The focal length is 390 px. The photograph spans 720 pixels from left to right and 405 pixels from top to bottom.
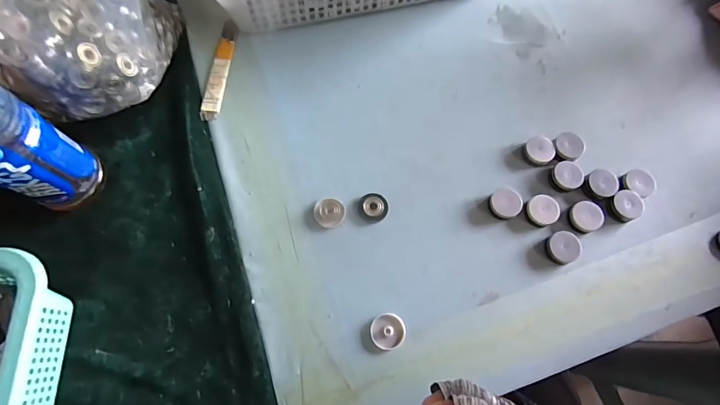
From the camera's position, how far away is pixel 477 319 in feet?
1.279

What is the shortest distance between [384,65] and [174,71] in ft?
0.829

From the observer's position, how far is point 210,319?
1.273 feet

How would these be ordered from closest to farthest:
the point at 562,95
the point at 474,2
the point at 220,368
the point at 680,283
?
the point at 220,368 → the point at 680,283 → the point at 562,95 → the point at 474,2

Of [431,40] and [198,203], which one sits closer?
[198,203]

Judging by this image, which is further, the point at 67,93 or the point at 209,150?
the point at 209,150

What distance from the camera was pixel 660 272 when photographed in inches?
16.38

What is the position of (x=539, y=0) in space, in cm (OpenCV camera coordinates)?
(24.9, -27.9, 54.1)

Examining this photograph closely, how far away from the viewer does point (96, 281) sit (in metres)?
0.403

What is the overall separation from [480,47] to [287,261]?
1.198 feet

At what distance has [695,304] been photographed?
407 millimetres

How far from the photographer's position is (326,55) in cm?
49.5

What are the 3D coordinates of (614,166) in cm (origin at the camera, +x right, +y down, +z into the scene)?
(29.3, -4.2, 44.5)

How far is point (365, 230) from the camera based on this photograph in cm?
42.1

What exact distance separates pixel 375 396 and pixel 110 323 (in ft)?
0.871

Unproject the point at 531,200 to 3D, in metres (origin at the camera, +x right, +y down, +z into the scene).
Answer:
(0.189, -0.002, 0.428)

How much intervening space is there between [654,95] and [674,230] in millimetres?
172

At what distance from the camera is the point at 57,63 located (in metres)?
0.362

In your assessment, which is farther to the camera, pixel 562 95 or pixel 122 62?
pixel 562 95

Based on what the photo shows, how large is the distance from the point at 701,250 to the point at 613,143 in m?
0.150

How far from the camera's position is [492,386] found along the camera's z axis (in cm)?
36.6

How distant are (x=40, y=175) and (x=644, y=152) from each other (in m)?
0.625

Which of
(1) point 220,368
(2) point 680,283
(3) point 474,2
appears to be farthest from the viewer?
(3) point 474,2
